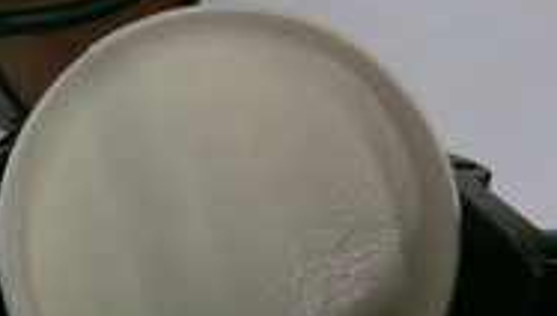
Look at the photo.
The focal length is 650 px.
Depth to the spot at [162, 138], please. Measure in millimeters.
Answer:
92 millimeters
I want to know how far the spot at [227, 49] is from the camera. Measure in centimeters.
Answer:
9.5 centimeters
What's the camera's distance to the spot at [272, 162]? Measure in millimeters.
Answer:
94 millimeters
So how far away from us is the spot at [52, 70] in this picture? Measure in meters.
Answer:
0.261 meters
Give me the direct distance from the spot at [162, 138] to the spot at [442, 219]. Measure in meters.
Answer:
0.040 meters
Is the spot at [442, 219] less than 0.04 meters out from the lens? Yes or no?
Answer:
no
